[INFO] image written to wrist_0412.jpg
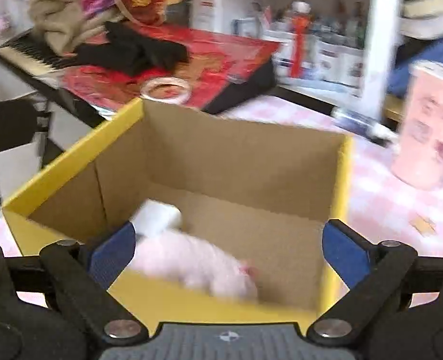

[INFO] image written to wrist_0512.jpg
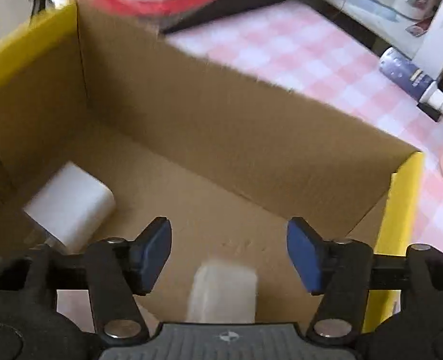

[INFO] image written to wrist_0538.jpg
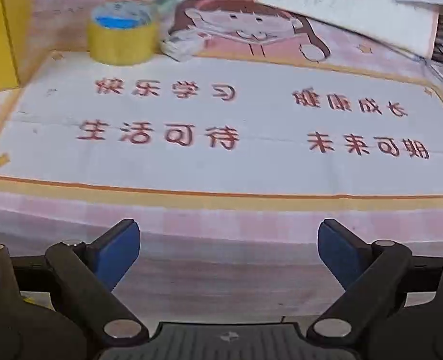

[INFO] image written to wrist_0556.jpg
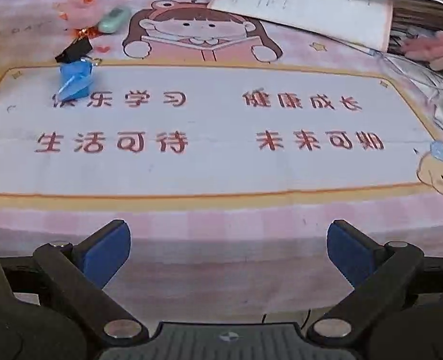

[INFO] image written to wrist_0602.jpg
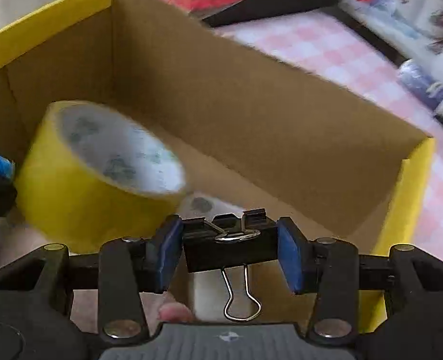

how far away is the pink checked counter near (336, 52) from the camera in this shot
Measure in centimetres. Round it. The distance between the lens and the pink checked counter near (336, 52) is 41 centimeters.
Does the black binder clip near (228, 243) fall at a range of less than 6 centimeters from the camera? no
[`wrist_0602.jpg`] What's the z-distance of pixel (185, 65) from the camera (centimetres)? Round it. Along the camera's viewing axis, pixel (185, 65) is 23 centimeters out.
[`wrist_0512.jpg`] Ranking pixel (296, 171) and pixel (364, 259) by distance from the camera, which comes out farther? Checking pixel (296, 171) against pixel (364, 259), the farther from the camera turns out to be pixel (296, 171).
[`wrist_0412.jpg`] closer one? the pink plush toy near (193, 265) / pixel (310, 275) Of the pink plush toy near (193, 265) and pixel (310, 275), the shallower in depth is the pink plush toy near (193, 265).
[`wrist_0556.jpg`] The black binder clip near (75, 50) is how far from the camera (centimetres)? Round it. The distance between the lens and the black binder clip near (75, 50) is 37 centimeters.
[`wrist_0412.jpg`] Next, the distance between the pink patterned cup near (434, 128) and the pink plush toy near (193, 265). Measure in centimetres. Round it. The distance separating the pink patterned cup near (434, 128) and the pink plush toy near (193, 265) is roughly 35 centimeters.
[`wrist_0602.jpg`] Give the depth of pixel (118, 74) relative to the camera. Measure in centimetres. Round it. Pixel (118, 74) sits 28 centimeters from the camera.
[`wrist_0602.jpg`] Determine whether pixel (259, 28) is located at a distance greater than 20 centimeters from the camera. yes
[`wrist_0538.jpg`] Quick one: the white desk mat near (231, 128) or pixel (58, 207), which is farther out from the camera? Measured from the camera, the farther of pixel (58, 207) and the white desk mat near (231, 128) is the white desk mat near (231, 128).
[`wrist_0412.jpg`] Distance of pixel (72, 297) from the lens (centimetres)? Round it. From the look of it, pixel (72, 297) is 7 centimeters from the camera.
